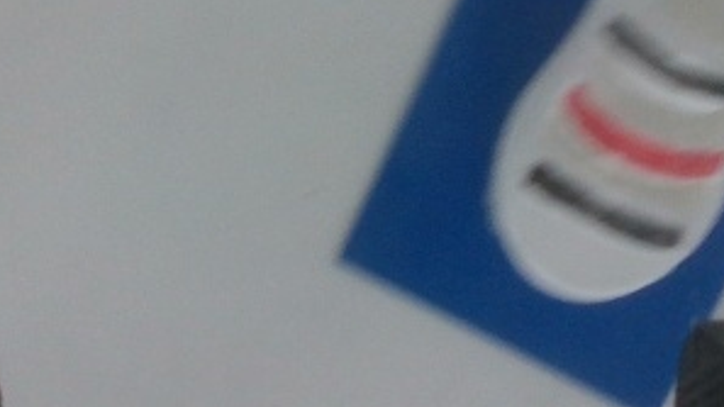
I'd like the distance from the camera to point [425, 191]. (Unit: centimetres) 31.2 centimetres
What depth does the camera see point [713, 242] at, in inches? 11.7 inches
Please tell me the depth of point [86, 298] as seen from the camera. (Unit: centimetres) 33.7 centimetres
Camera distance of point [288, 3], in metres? 0.313 metres
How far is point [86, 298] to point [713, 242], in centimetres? 18.3 centimetres
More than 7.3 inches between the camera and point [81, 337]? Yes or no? yes
